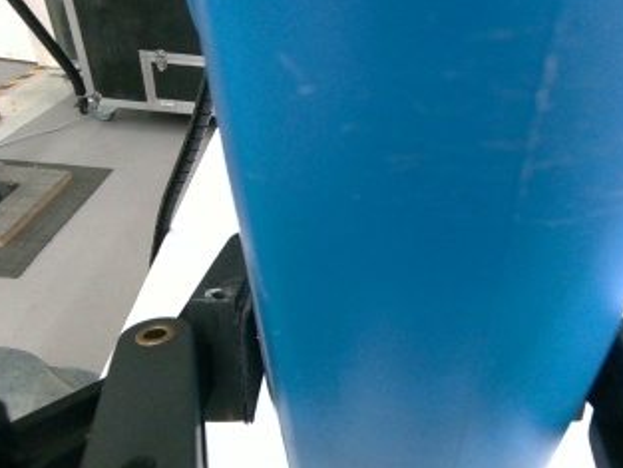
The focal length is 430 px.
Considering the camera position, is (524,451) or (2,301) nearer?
(524,451)

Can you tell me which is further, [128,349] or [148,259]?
[148,259]

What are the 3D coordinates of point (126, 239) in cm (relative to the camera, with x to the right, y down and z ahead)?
(-56.9, 1.8, 136.7)

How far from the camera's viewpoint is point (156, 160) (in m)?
1.758

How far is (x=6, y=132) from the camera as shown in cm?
185.6

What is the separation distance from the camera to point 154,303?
0.968 ft

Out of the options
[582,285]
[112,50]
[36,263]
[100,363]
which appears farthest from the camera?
[112,50]

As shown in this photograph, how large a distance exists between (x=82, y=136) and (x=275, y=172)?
2.114 meters

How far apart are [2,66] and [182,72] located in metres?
1.426

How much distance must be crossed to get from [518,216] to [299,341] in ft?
0.109

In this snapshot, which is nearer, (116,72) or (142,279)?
(142,279)

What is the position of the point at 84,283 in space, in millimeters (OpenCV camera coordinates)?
(-618, 136, 1215)

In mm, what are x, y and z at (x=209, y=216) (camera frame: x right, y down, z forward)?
(-86, -15, 377)

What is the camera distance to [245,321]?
7.9cm

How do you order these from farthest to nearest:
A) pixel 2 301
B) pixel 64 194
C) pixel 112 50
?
pixel 112 50, pixel 64 194, pixel 2 301

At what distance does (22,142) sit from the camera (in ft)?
5.938

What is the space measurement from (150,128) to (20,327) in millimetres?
1129

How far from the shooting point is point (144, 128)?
197.2cm

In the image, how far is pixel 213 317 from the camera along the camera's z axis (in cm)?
7.6

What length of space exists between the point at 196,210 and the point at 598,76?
369 millimetres

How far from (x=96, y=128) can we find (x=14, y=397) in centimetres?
186.6

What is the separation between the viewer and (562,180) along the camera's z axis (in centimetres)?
4.1

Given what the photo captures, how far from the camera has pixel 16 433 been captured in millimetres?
64
